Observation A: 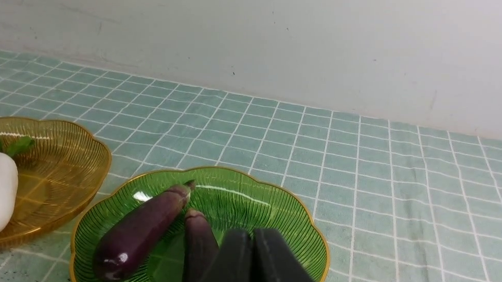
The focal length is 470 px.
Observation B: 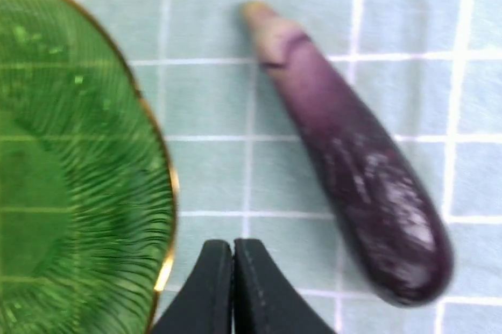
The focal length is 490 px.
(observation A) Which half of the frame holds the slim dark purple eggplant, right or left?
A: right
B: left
B
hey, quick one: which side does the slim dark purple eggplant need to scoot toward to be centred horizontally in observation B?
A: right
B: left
B
